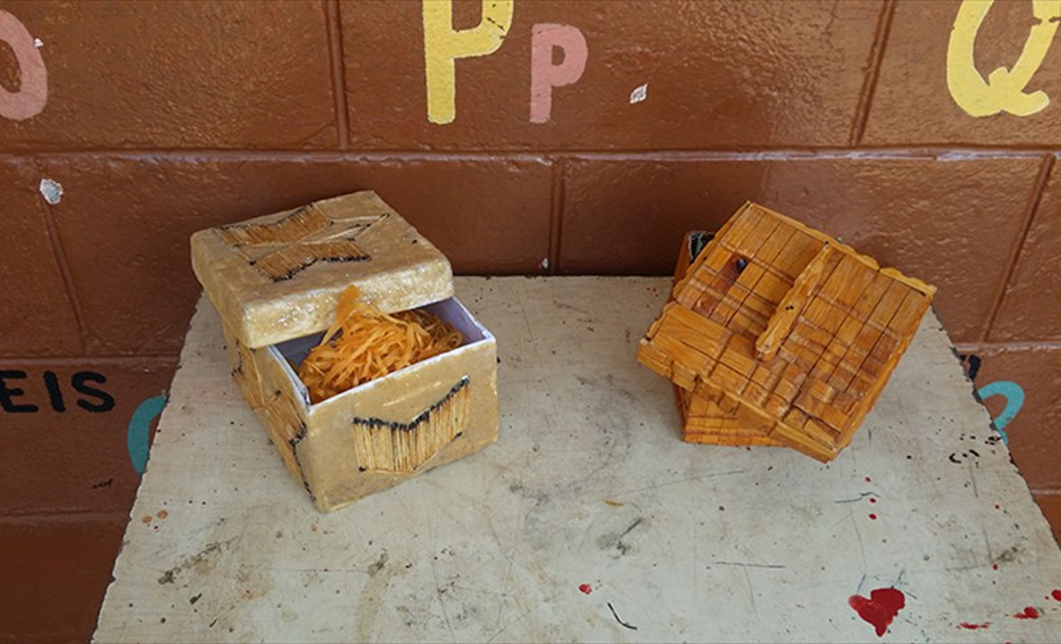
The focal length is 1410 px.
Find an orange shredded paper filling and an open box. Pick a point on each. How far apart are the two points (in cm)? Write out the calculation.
Orange shredded paper filling: pixel (372, 346), depth: about 82.1 cm
Open box: pixel (295, 317), depth: about 81.3 cm
Gap across the image: about 4.7 cm
Depth gap = 82.1 - 81.3 = 0.8 cm
Straight-line distance = sqrt(gap across the image^2 + depth gap^2) = sqrt(4.7^2 + 0.8^2) = 4.8 cm
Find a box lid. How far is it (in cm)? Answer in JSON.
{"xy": [787, 330], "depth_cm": 83.7}
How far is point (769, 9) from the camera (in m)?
0.939
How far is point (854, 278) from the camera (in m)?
0.854
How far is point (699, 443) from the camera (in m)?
0.883
